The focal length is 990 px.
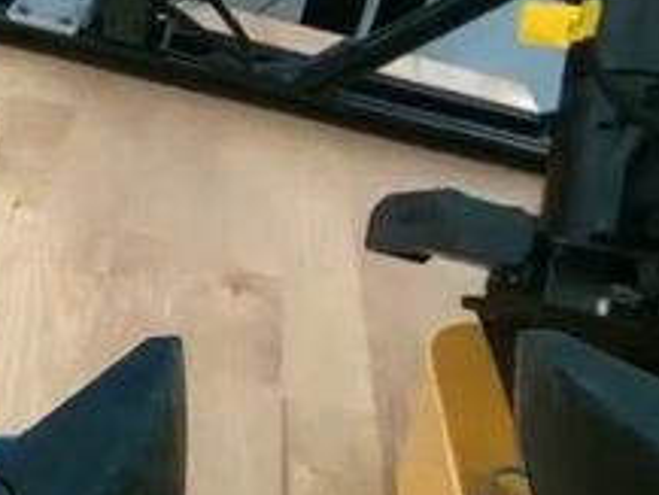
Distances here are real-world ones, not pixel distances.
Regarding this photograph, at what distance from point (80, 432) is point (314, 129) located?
64.3 centimetres

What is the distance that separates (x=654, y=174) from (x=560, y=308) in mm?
56

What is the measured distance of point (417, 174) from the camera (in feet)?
2.329

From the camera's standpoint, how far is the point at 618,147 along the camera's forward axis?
34.2cm

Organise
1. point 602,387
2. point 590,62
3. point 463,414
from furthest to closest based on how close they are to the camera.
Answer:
point 463,414 > point 590,62 > point 602,387

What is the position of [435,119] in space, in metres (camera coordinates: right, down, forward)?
(0.080, -0.098, 0.759)

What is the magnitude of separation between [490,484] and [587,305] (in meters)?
0.149

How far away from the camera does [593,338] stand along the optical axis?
13.49 inches

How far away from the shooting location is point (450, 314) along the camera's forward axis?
1.890 ft

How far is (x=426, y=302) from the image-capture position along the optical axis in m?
0.580

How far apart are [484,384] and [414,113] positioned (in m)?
0.357

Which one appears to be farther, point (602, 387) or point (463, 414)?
point (463, 414)

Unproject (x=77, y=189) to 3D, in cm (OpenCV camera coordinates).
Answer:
(-14.7, -3.4, 56.2)

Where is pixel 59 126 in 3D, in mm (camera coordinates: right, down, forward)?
(-172, -77, 612)

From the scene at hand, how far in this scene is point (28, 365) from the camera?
1.437 ft

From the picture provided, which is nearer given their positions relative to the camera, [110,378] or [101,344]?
[110,378]

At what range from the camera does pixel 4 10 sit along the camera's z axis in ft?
2.250

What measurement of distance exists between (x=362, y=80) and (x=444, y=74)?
12.9 centimetres

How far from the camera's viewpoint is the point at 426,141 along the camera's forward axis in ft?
2.450

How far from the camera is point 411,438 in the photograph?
0.419 meters

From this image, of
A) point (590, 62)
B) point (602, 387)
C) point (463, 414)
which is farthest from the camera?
point (463, 414)

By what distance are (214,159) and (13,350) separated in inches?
9.13
